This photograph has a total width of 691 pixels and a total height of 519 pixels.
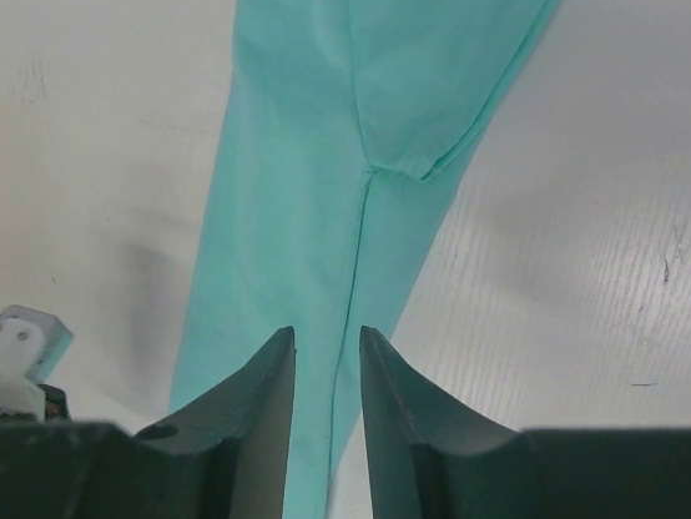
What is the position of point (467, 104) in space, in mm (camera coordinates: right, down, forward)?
(73, -94, 300)

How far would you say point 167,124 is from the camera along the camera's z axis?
399 millimetres

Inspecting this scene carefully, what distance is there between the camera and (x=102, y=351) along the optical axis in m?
0.468

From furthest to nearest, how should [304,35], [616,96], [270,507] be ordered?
[304,35] → [616,96] → [270,507]

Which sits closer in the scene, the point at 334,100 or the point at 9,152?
the point at 334,100

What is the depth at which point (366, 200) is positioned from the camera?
33.5cm

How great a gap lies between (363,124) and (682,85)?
176 mm

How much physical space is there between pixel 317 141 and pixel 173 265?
0.171 m

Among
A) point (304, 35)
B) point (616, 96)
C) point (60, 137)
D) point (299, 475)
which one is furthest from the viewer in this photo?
point (60, 137)

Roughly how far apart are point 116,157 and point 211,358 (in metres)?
0.197

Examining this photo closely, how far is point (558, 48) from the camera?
280 millimetres

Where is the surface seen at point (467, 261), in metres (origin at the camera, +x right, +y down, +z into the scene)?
(0.078, 0.001, 0.318)

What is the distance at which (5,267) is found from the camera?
0.520 metres

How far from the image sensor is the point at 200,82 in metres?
0.380

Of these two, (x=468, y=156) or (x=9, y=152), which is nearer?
(x=468, y=156)

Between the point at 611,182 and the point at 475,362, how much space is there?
0.446 feet

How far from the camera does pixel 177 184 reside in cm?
40.3

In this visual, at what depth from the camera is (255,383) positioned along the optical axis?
0.320ft

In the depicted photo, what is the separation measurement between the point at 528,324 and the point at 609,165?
0.104 metres

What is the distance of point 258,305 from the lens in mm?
382

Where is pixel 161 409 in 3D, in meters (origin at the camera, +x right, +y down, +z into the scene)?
(-0.173, 0.141, 0.444)

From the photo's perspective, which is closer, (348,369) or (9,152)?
(348,369)

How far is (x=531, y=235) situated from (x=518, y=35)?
115 millimetres
